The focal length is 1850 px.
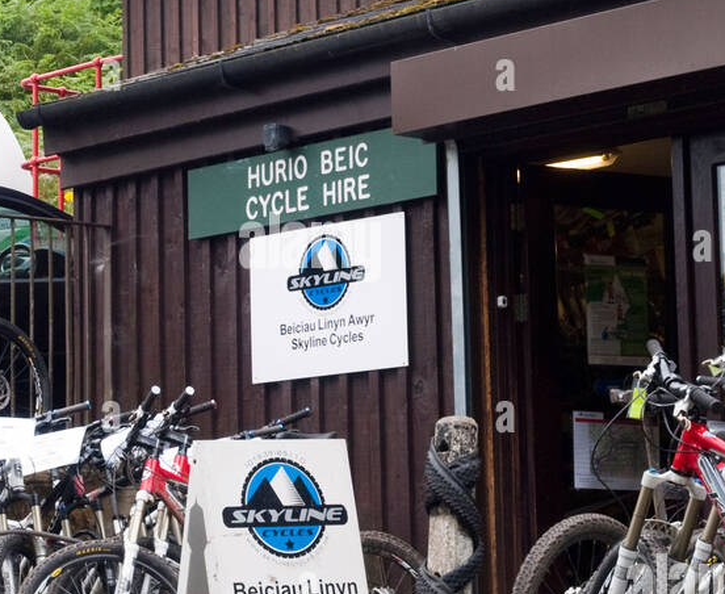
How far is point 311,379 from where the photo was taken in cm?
992

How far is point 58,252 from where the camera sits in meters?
11.8

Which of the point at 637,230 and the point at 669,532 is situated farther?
the point at 637,230

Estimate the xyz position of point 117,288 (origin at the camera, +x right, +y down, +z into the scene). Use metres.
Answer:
(-1.47, -0.05, 11.06)

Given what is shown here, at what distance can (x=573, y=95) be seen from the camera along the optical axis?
8.27 m

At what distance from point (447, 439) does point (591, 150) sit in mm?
1682

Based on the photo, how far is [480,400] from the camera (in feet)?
30.0

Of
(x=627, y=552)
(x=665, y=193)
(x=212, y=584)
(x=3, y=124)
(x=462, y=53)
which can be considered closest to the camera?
(x=627, y=552)

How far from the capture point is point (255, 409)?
10.2 metres

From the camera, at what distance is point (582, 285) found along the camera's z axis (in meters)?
9.89

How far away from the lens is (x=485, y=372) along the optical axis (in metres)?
9.17

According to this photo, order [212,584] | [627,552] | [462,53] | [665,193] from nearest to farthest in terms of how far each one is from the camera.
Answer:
[627,552] < [212,584] < [462,53] < [665,193]

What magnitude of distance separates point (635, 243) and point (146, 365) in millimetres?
2916

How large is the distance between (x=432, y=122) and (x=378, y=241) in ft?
3.06

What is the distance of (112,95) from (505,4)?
2.99 m

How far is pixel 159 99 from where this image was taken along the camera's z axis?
417 inches

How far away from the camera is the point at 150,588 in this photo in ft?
26.5

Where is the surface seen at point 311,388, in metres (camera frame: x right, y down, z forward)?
(-0.27, 0.49, 9.95)

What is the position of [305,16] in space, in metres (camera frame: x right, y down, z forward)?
(-0.34, -1.66, 10.99)

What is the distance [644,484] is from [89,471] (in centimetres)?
423

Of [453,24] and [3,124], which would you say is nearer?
[453,24]

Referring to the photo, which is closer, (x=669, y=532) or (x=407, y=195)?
(x=669, y=532)

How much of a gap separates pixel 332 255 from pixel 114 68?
13.1 m
